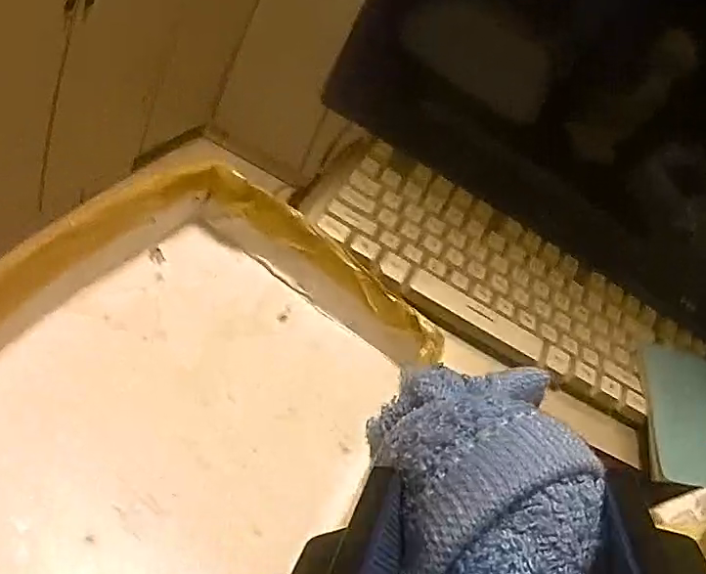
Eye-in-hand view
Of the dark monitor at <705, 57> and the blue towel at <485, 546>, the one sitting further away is the dark monitor.
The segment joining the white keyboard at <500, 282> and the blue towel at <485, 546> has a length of 13 inches.
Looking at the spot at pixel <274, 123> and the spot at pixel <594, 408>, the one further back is the spot at pixel <274, 123>.
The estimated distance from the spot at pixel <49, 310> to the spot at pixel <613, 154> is 15 inches.
